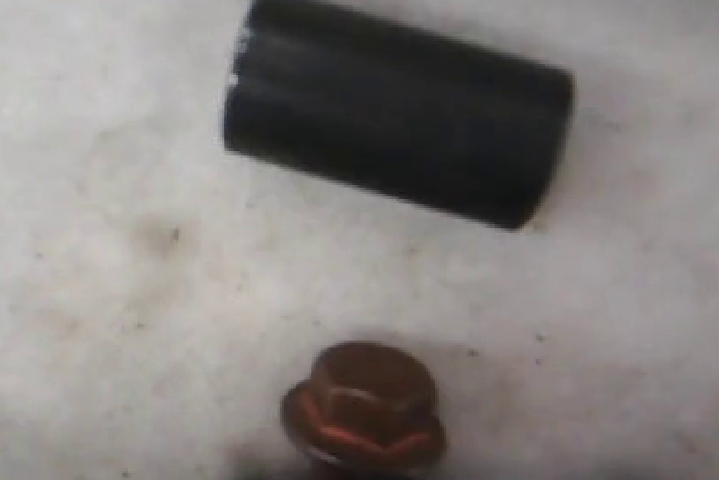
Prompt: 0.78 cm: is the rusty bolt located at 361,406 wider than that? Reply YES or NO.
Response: YES.

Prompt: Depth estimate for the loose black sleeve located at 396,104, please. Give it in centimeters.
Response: About 8.6 cm from the camera.

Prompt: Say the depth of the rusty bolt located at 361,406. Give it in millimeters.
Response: Around 102 mm.

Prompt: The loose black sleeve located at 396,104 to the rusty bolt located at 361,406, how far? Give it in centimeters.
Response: Roughly 3.5 cm.

